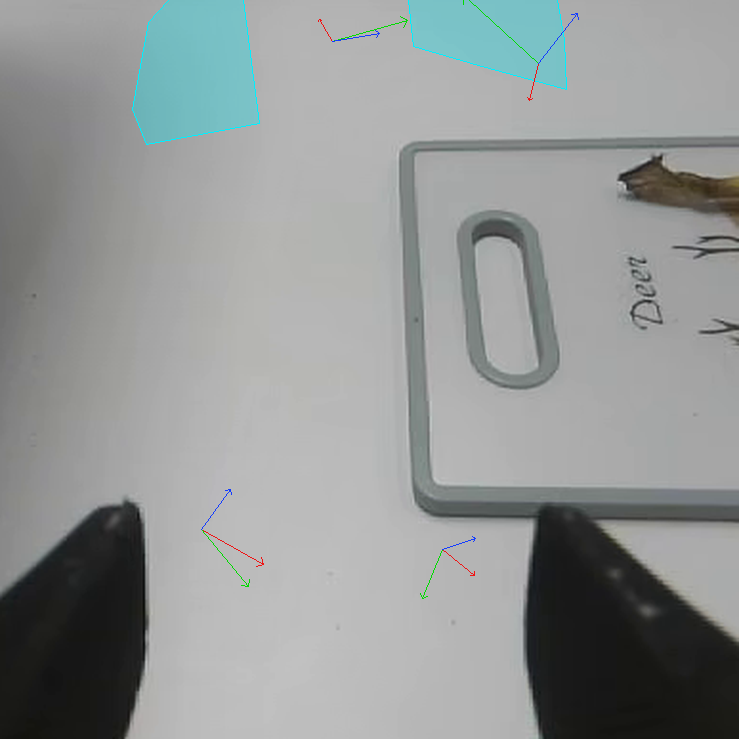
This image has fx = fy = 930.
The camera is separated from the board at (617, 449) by 38.9 cm.
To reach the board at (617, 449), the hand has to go right.
